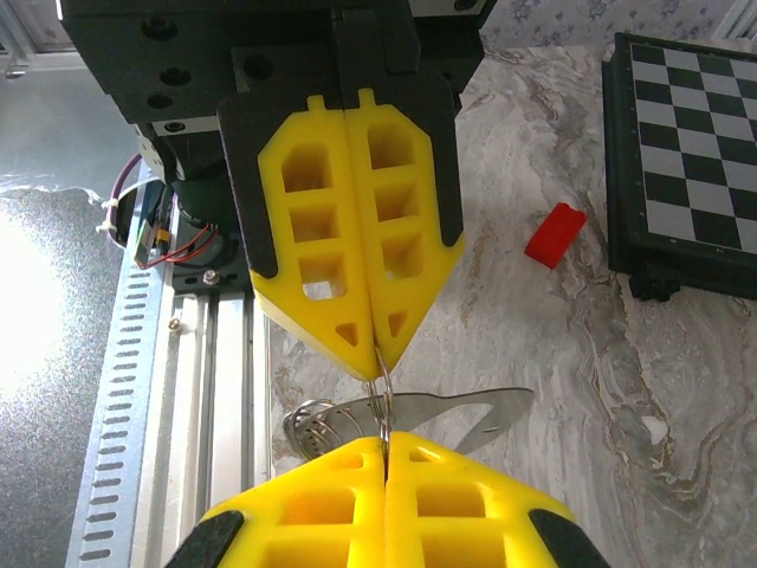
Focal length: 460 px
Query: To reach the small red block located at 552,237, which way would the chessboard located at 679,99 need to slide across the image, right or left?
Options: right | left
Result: left
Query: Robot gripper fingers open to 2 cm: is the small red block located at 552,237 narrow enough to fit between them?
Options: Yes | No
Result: No
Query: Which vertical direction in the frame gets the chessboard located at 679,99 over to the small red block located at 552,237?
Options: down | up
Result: down
